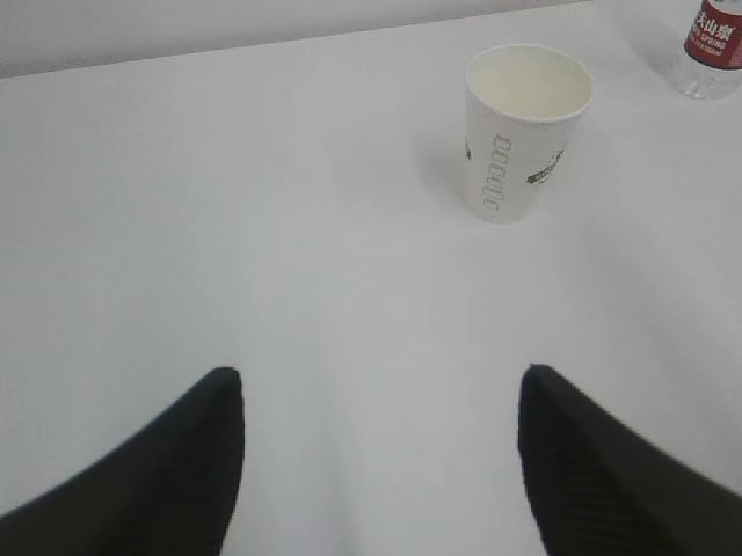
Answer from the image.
need to line up on the paper cup at 529,92, how much each way
A rough figure will do. Say it as you would aloud.
right: one hundred sixteen millimetres; up: thirty-five millimetres

How far does the hand have to reach forward to get level with the paper cup at 529,92? A rough figure will do. Say it as you would aloud.
three hundred fifty-five millimetres

